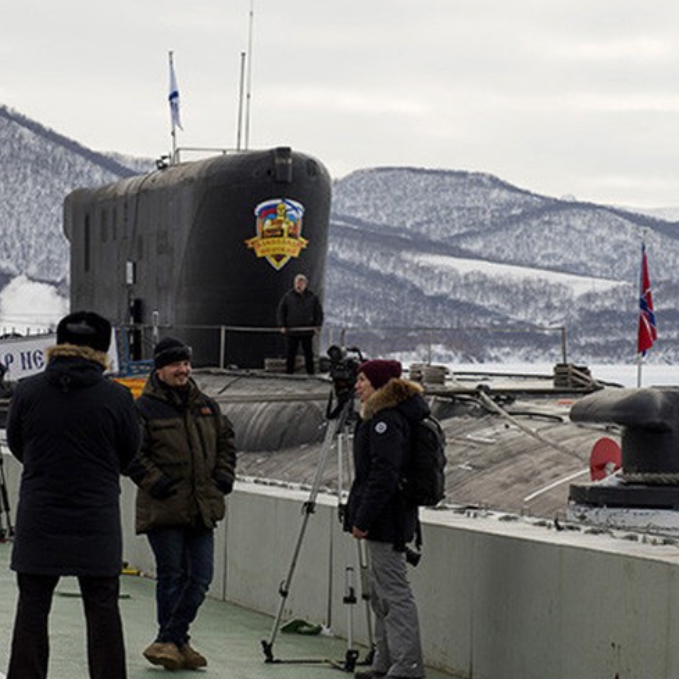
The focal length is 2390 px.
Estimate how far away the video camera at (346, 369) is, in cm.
1445.3
